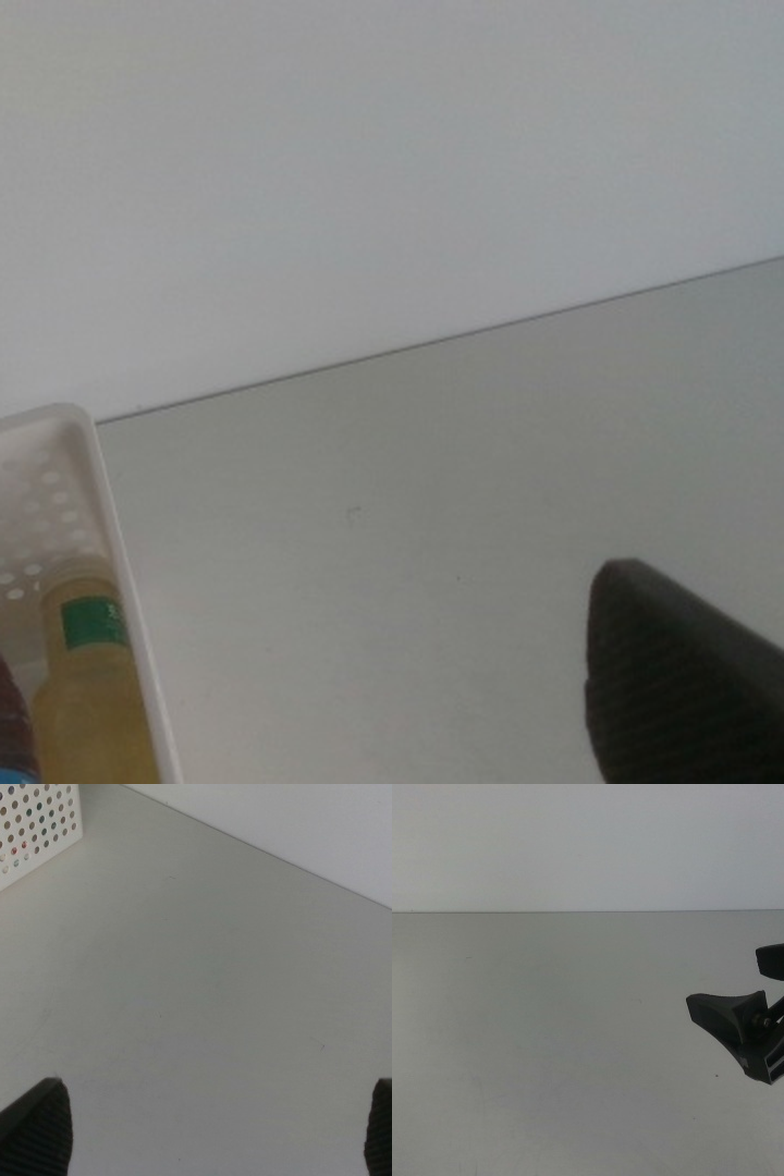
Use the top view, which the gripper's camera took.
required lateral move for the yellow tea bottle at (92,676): left
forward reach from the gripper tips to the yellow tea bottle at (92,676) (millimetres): 290
